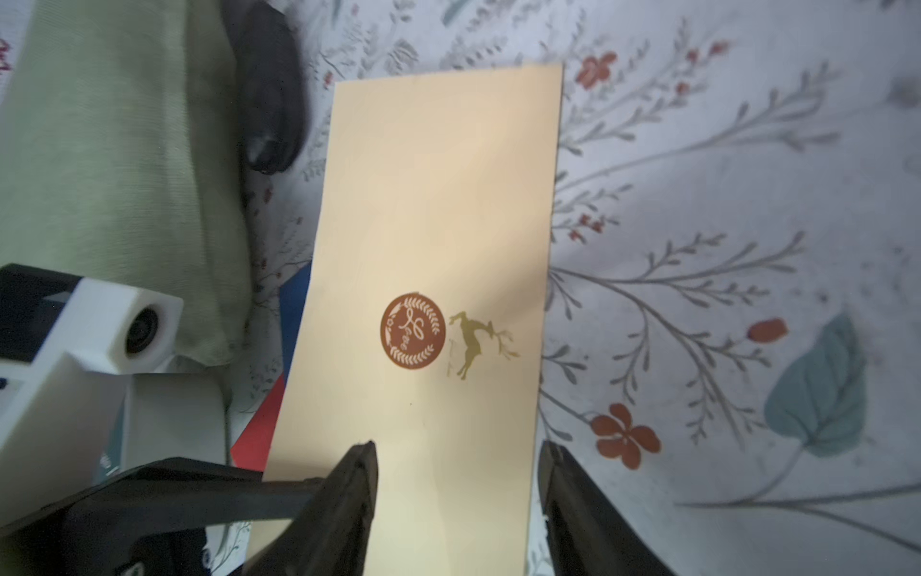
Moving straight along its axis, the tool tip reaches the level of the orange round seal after 60 mm.
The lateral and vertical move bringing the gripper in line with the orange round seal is 20 mm to the left and 9 mm up.
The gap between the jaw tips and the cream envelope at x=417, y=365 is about 53 mm.
